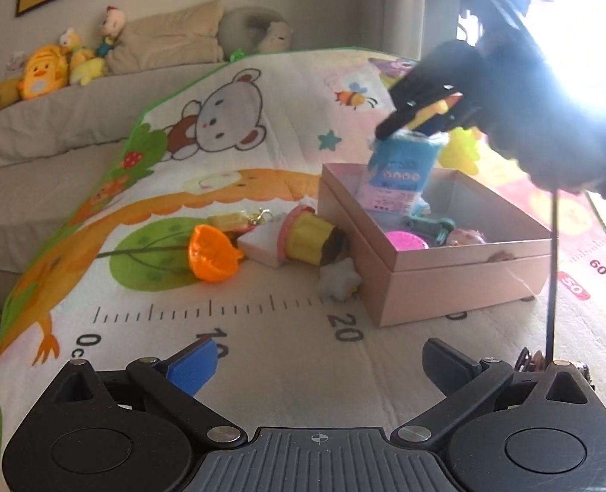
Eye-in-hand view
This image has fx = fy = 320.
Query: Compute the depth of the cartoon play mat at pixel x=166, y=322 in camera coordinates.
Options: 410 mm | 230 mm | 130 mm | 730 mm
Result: 230 mm
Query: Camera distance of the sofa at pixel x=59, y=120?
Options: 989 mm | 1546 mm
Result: 989 mm
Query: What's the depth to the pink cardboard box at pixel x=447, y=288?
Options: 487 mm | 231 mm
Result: 231 mm
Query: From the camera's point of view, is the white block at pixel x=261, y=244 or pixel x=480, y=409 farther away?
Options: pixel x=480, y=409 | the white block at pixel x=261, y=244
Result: the white block at pixel x=261, y=244
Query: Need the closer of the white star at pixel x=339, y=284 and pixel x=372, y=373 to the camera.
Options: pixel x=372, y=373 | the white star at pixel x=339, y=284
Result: pixel x=372, y=373
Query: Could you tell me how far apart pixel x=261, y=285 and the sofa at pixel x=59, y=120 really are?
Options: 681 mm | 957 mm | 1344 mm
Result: 1344 mm
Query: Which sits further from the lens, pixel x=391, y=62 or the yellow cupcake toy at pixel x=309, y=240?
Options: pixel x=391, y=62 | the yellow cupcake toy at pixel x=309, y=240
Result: pixel x=391, y=62
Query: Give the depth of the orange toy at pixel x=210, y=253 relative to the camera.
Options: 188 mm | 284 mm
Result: 284 mm
